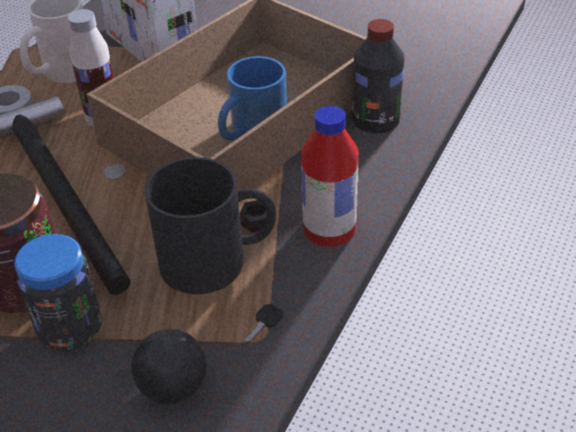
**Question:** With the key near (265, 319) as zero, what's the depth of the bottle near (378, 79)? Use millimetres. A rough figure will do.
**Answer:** 165

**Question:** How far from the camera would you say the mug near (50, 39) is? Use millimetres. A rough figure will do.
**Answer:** 1099

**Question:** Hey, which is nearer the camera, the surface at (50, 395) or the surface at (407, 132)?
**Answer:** surface at (50, 395)

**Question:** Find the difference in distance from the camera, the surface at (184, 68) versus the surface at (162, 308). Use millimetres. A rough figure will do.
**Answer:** 248

